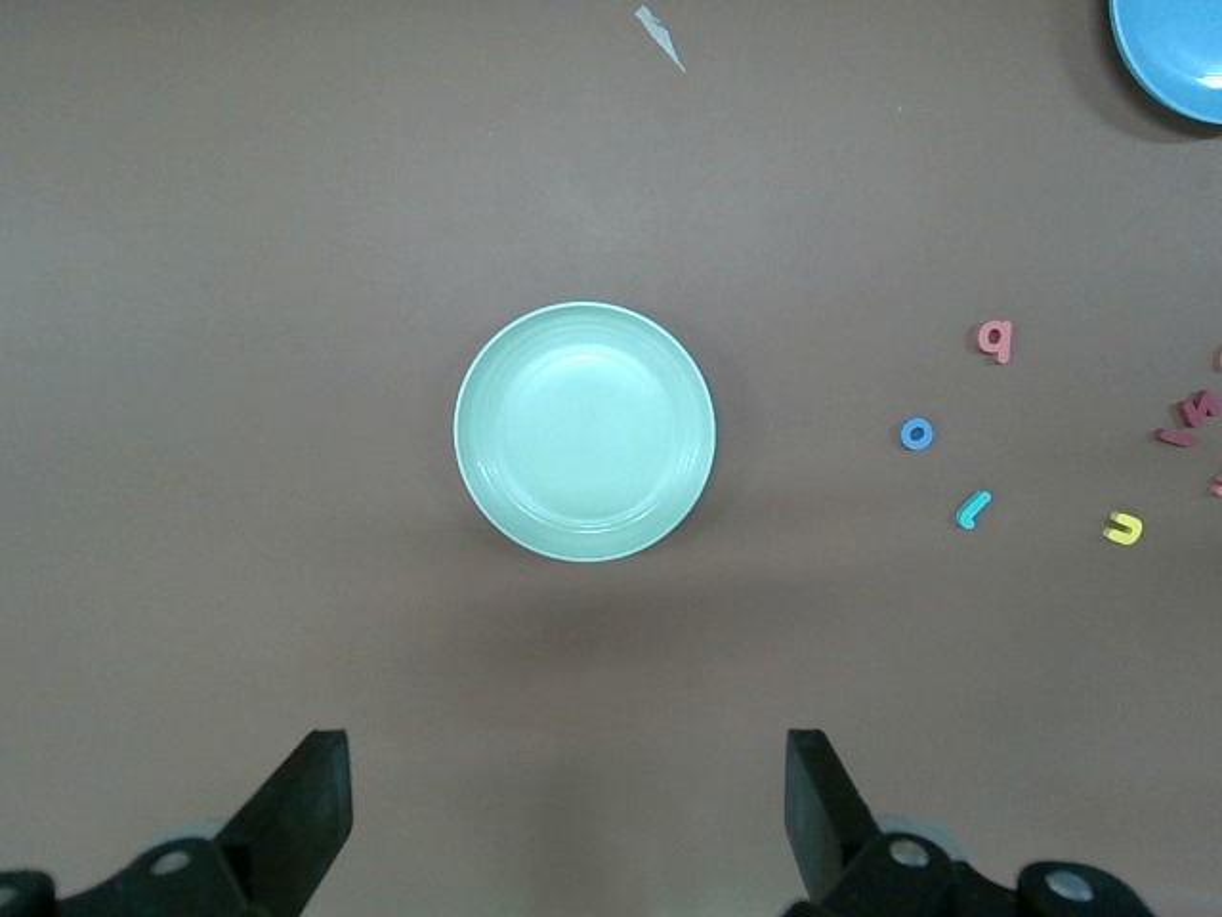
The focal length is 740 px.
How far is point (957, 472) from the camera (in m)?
0.588
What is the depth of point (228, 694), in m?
0.621
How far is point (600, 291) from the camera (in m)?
0.566
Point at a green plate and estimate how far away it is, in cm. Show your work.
Location: (583, 415)
Endpoints: (455, 431), (715, 431)
Size in pixels = 715 − 455 = 260 px
Real size ≈ 19.6 cm
Distance from the camera = focal length × real size / size in pixels = 740 × 19.6 / 260 = 55.8 cm
